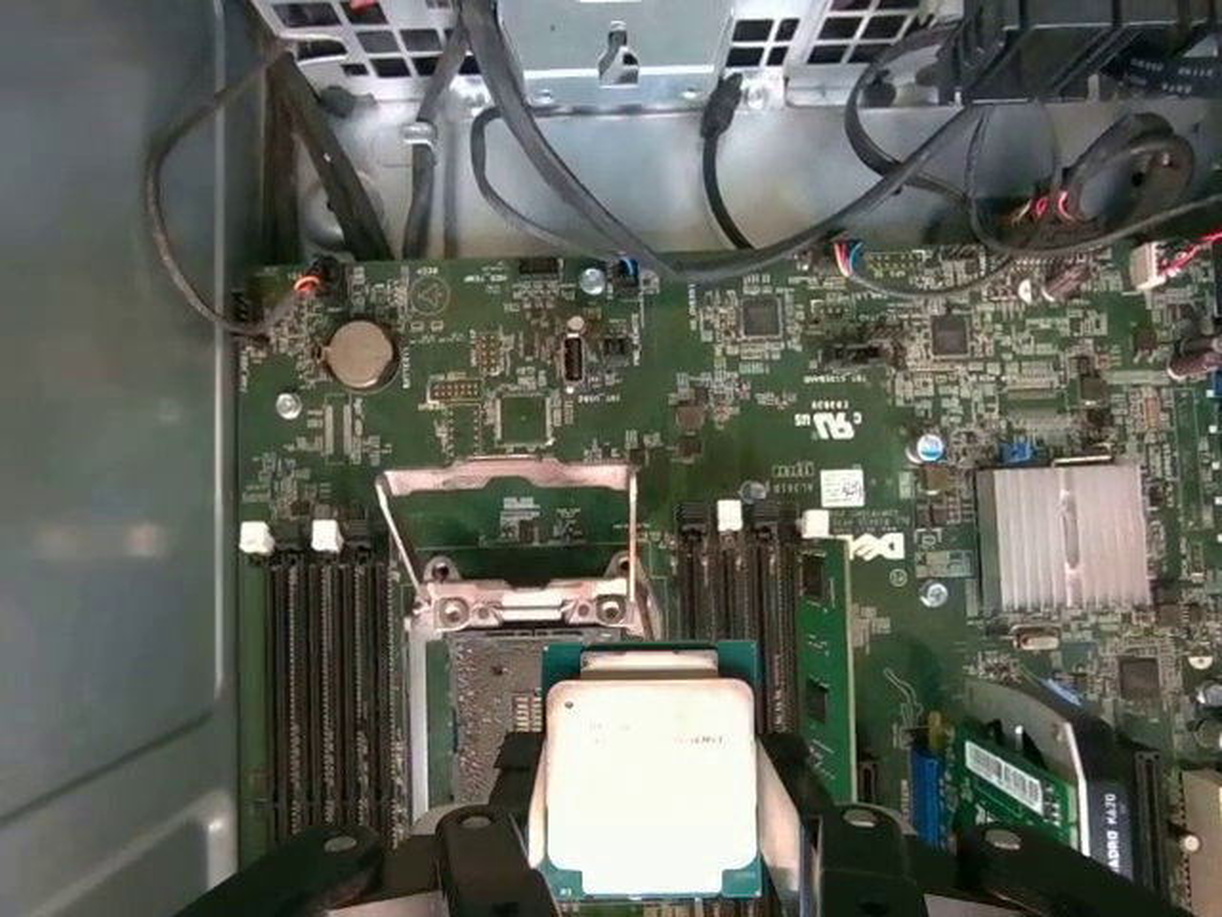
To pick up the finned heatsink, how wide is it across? Roughly 0.046 m
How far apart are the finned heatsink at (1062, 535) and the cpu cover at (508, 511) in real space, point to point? Roughly 0.162 m
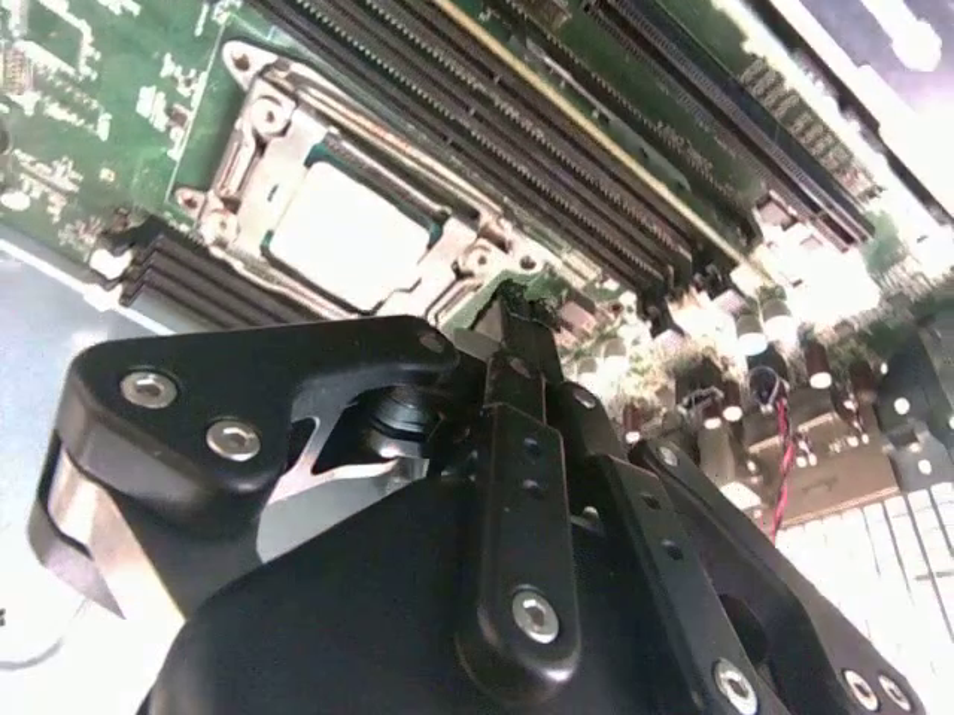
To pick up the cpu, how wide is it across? Roughly 0.043 m
